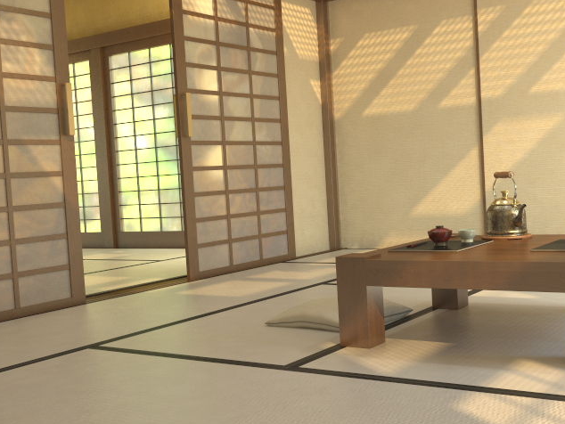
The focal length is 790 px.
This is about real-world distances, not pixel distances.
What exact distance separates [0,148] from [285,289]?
1.79 meters

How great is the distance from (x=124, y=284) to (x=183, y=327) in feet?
6.09

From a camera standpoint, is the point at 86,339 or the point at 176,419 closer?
the point at 176,419

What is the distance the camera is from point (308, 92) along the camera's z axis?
22.8ft

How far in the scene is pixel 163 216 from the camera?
8.43 m

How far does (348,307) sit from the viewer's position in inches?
119

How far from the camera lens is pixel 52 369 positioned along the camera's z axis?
9.69 feet

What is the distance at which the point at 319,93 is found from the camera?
7.09 m

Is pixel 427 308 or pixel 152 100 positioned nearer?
pixel 427 308

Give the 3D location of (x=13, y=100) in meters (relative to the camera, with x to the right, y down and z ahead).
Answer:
(-1.46, -0.61, 4.30)

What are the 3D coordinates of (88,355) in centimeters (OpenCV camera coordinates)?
(-78, 58, 316)

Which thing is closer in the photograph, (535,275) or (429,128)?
(535,275)

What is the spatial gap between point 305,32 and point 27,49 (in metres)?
3.08

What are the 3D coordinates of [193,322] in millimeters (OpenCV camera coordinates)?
(-424, 530, 3767)

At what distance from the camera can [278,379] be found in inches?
103

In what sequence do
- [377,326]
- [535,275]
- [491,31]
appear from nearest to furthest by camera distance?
[535,275] → [377,326] → [491,31]

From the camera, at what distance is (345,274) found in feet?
9.95

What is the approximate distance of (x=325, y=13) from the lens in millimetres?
7077

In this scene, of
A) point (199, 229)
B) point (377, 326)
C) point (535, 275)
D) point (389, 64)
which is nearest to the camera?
point (535, 275)

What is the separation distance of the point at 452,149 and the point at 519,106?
0.65m

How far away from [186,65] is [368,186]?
225 cm

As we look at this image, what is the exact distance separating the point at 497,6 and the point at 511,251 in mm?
3805

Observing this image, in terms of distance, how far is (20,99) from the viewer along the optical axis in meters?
4.34
